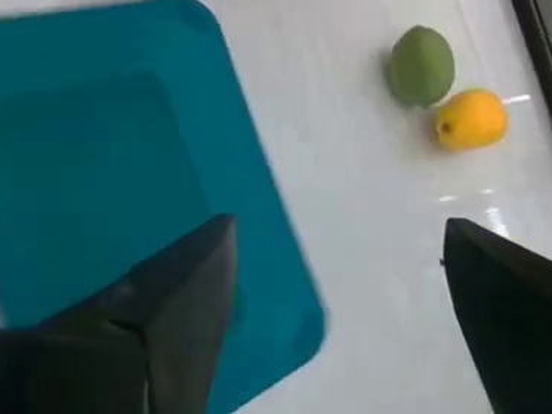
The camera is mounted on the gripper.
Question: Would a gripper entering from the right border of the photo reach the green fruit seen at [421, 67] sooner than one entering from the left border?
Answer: yes

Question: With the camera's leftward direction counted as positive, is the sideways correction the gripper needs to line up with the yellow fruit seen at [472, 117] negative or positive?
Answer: negative

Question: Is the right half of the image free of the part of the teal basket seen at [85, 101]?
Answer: yes

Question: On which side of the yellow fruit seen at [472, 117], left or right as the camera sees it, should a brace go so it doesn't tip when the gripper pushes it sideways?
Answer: right

